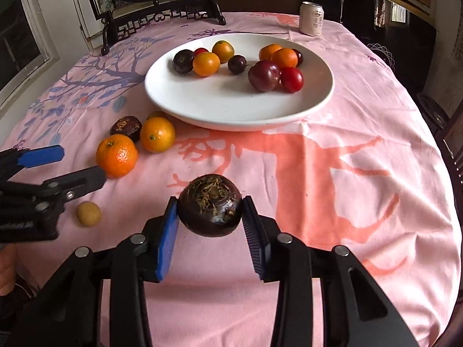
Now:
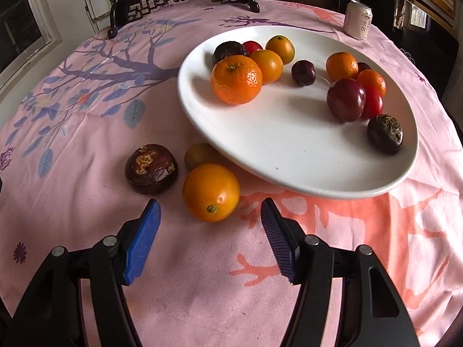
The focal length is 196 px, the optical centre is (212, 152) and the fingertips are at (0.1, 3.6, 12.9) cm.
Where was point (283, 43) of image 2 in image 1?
[223, 45]
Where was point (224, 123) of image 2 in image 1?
[172, 97]
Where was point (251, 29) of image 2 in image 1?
[204, 39]
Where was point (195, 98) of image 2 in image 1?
[155, 87]
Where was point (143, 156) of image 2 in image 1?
[121, 122]
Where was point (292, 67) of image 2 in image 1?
[228, 62]
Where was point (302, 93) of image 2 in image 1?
[235, 78]
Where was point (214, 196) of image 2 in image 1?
[155, 131]
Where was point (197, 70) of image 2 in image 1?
[161, 71]
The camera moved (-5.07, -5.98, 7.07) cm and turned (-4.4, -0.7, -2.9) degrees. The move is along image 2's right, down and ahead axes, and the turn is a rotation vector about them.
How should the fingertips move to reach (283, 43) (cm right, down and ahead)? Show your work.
Match in image 1: (223, 45)
Lens distortion: too large to triangulate
Depth by eye ≈ 18.3 cm
Right of the camera ≈ 8.0 cm
Down from the camera ≈ -12.1 cm
From the fingertips = (right, down, depth) - fingertips = (8.0, -12.1, 18.3) - (0.1, 3.6, 12.9) = (7.9, -15.7, 5.4) cm
Would closing now pinch that exact spot? no
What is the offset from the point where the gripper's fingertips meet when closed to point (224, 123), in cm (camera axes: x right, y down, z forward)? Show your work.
Match in image 1: (172, 97)
Lens distortion: small
Corrected for the turn = (172, 97) rotated by (4.4, 0.7, 2.9) degrees = (177, 79)
Shift in x = 177 - 224 = -47 px
Pixels from centre = 177 - 212 = -35 px
Depth = (focal length * move right - pixels from centre * move ahead) / shift = (196 * (-5.07) - (-35) * 7.07) / (-47) = (-993.72 - (-247.45)) / (-47) = -746.27 / (-47) = 15.9 cm
Right of the camera = (x - centre x) * depth / focal length = (224 - 212) * 15.9 / 196 = 1.0 cm
Down from the camera = (y - centre y) * depth / focal length = (123 - 152) * 15.9 / 196 = -2.4 cm
From the fingertips = (right, down, depth) - fingertips = (1.0, -2.4, 15.9) - (0.1, 3.6, 12.9) = (0.9, -6.0, 3.0) cm
Would closing now pinch that exact spot? no
